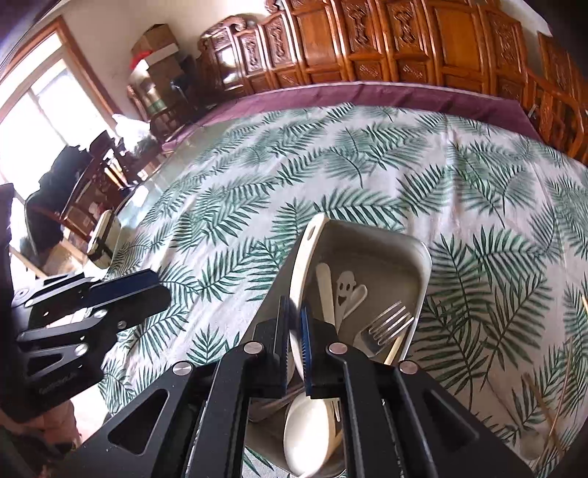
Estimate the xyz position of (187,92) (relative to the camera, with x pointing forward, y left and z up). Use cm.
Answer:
(121.5, 75.3, 112.4)

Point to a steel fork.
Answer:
(390,324)

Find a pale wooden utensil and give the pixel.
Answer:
(323, 291)

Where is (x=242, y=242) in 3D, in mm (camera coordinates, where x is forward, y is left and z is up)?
(307, 69, 8)

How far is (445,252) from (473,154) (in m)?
0.21

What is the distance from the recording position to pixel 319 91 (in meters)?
0.86

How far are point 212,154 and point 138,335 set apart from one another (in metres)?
0.46

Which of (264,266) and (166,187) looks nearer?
(264,266)

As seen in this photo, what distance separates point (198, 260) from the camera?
318 millimetres

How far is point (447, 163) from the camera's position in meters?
0.26

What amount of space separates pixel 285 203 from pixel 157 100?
1725mm

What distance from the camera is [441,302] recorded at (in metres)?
0.18

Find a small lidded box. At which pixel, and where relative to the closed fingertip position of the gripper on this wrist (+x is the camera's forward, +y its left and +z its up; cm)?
(105, 235), offset (31.3, 49.1, 6.9)

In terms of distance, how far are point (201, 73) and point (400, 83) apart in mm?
1462

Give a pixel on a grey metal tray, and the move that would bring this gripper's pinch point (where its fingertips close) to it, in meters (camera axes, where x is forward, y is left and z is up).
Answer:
(415,257), offset (0.048, -0.106, 0.028)

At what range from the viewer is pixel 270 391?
68 mm

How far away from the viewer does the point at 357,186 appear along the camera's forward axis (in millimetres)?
294

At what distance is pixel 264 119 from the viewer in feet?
1.82

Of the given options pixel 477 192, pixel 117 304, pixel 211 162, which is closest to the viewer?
pixel 117 304

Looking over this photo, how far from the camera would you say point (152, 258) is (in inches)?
14.57

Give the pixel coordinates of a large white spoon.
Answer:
(305, 257)

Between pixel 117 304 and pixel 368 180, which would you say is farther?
pixel 368 180
